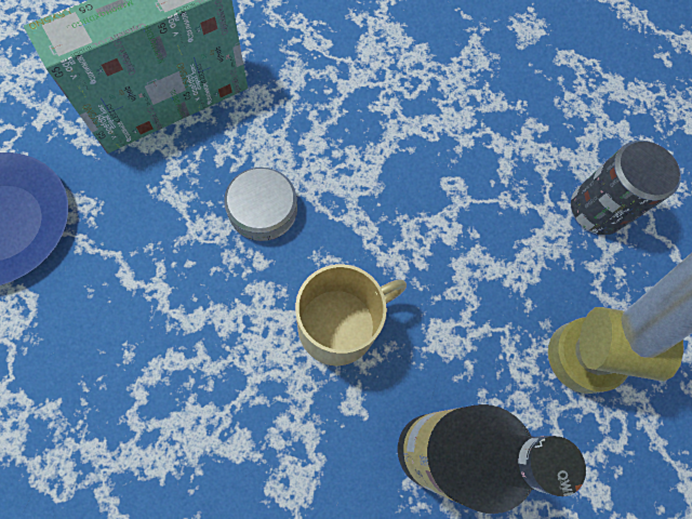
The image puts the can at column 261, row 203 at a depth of 602 mm.
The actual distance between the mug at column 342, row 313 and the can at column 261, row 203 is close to 159 mm.
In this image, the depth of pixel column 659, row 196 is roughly 554 mm.
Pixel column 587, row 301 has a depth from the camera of 626 mm.
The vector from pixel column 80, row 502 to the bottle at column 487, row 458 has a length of 421 mm.
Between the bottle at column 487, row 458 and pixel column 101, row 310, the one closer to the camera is the bottle at column 487, row 458.
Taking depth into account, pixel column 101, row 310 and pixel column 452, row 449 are 422 mm apart.
